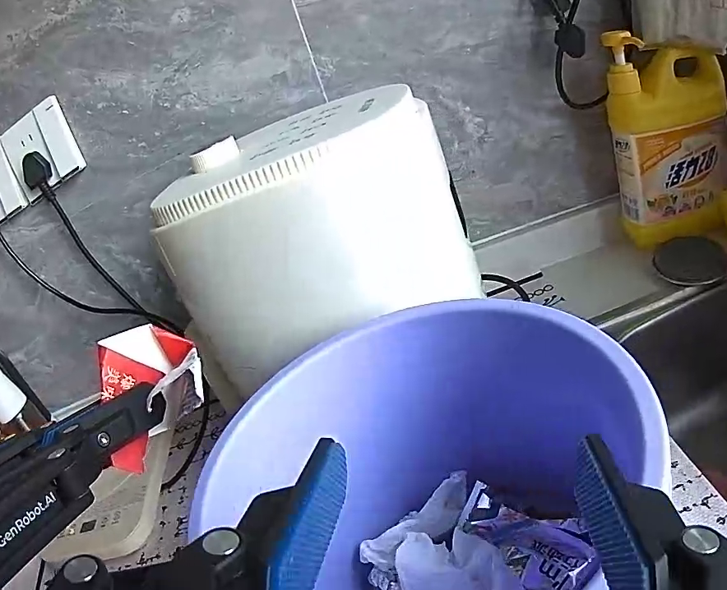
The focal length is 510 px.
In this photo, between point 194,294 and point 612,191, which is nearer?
point 194,294

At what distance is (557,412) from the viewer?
23.1cm

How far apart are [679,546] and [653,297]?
17.15 inches

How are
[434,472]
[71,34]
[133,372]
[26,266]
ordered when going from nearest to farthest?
[133,372] < [434,472] < [71,34] < [26,266]

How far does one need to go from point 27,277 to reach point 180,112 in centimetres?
27.7

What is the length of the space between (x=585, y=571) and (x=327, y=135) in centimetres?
27.3

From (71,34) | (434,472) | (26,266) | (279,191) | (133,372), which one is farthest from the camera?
(26,266)

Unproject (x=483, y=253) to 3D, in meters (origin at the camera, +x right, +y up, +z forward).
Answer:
(0.132, 0.046, 0.548)

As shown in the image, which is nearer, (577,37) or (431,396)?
(431,396)

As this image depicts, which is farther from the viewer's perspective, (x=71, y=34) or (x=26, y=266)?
(x=26, y=266)

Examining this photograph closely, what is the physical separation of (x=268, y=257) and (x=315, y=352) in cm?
6.4

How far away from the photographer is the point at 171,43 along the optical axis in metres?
0.42

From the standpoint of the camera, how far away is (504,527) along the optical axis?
237 mm

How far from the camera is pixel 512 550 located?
23.4 cm

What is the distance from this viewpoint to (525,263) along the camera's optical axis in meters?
0.55

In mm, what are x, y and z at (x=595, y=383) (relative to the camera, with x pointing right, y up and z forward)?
(97, -37, 195)

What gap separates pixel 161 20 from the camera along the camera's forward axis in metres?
0.41

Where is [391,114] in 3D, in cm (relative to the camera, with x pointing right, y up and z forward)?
(1.3, 10.4, 27.9)

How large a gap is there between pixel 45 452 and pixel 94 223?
0.43 meters

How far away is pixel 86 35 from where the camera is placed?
0.41 meters

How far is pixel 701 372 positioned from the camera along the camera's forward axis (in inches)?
17.51

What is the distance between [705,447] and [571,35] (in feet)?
1.48

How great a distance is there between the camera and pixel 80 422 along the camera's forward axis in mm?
166
